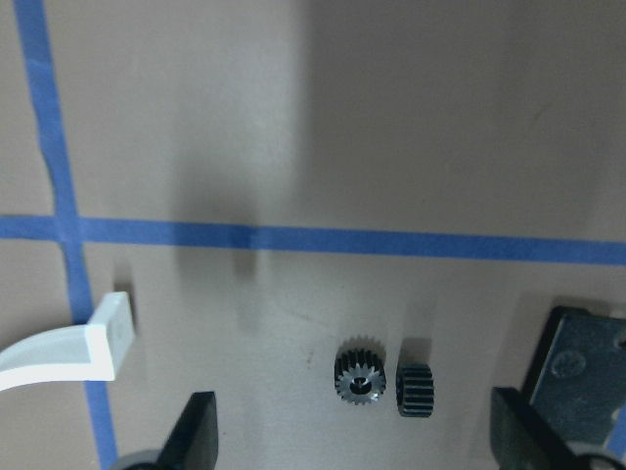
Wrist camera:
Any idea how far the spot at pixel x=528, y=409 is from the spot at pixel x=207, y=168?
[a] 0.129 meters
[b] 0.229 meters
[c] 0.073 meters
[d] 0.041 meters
a
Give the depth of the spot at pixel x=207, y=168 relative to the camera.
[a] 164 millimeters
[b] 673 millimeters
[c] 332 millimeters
a
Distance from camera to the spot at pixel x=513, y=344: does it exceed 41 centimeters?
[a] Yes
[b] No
b
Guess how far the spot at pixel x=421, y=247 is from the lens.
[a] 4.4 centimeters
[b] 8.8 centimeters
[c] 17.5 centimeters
c
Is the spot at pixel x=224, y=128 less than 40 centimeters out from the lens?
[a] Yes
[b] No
a
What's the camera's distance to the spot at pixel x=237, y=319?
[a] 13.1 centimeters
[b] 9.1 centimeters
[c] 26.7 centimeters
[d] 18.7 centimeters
d
